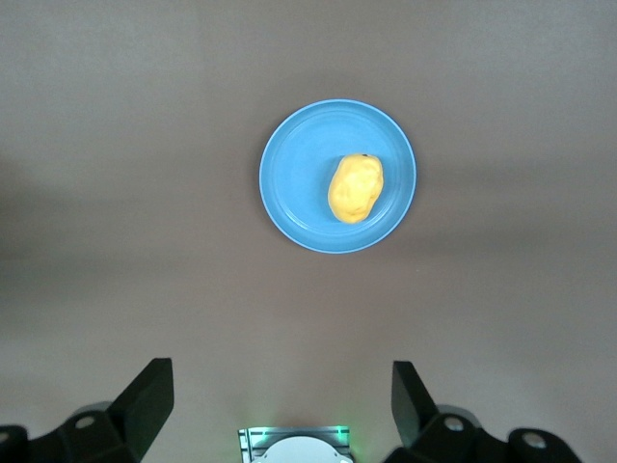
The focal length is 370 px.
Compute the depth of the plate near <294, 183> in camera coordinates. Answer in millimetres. ~489 millimetres
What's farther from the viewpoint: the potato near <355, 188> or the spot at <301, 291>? the spot at <301, 291>
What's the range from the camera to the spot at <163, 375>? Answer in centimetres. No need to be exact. ~14 centimetres
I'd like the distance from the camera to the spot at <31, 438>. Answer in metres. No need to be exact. ~0.66 metres
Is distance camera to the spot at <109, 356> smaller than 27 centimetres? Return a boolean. false
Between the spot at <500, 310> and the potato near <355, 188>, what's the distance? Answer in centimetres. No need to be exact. ~31 centimetres
